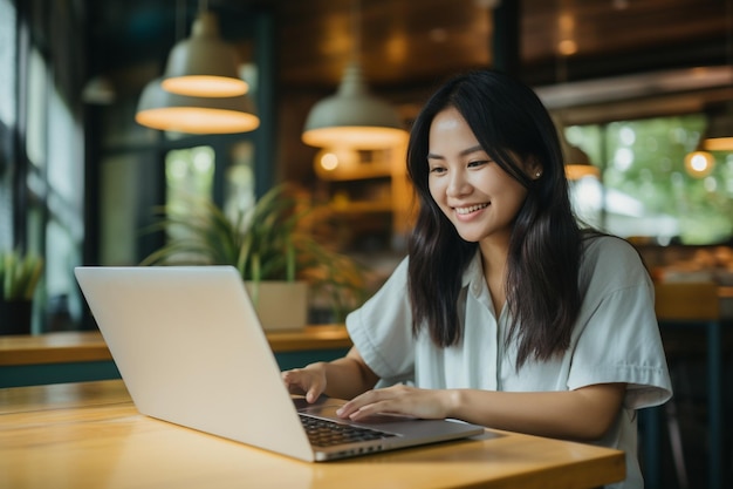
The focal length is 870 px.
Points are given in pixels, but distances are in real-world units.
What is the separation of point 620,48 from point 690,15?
106 cm

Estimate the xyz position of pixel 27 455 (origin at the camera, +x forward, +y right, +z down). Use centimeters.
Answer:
(92, -36, 22)

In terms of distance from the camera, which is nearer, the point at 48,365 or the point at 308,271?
the point at 48,365

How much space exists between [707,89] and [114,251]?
18.7ft

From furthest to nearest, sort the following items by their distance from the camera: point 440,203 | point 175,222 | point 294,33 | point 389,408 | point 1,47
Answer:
point 294,33 → point 1,47 → point 175,222 → point 440,203 → point 389,408

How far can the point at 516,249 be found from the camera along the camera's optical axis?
1487 mm

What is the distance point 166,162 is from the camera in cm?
569

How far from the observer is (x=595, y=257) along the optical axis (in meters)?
1.45

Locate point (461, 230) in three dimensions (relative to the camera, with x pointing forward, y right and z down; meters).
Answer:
(1.52, 0.17, -0.02)

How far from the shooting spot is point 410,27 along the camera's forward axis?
23.7 ft

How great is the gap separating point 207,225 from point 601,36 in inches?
216

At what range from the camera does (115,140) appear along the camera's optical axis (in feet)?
17.4

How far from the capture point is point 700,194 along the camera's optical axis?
8.49m

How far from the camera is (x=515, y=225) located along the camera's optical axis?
4.93 feet

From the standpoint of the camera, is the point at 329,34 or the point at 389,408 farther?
the point at 329,34

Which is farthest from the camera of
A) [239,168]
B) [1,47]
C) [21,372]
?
[239,168]

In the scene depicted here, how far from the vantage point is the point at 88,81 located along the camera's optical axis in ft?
16.8

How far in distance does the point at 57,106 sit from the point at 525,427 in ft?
13.5

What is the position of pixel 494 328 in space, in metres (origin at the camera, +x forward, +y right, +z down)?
(1.54, 0.23, 0.15)

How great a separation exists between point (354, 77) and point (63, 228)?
1.90 m

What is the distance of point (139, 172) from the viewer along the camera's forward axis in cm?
554

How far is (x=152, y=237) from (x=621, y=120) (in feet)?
17.3

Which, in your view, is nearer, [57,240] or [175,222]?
[175,222]
